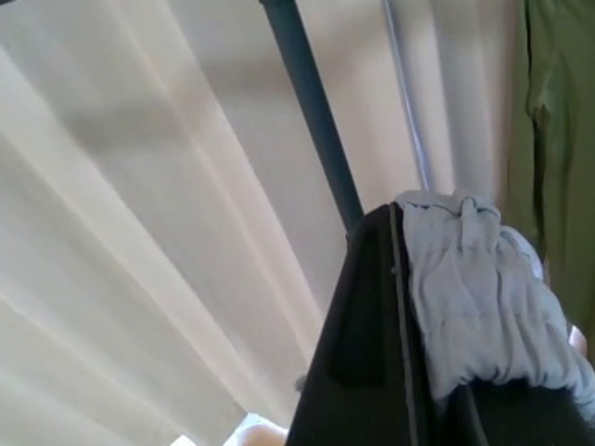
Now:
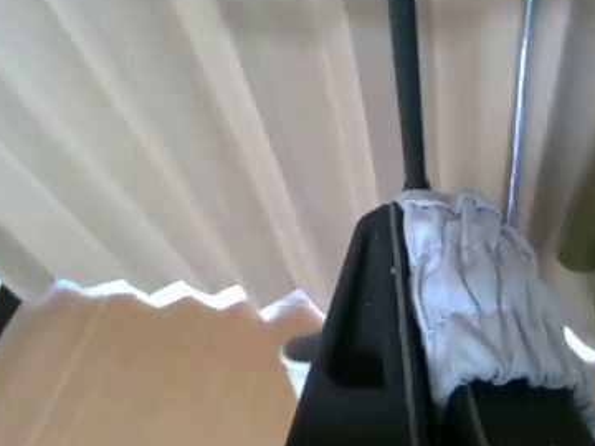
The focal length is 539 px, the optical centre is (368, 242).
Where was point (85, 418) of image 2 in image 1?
out of view
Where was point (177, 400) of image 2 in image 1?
out of view
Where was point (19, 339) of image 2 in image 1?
out of view
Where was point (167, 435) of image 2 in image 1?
out of view
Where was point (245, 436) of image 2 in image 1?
out of view
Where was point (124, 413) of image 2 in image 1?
out of view
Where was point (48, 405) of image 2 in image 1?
out of view
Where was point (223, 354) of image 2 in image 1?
out of view
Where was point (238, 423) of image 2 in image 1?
out of view
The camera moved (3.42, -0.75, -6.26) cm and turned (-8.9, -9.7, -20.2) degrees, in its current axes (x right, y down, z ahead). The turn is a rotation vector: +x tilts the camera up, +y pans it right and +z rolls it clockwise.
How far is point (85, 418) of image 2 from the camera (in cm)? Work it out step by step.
In image 1: out of view, so can't triangulate
Estimated depth ~ 136.8 cm
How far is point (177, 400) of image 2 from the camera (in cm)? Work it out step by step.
In image 1: out of view, so can't triangulate
Estimated depth ~ 135.1 cm
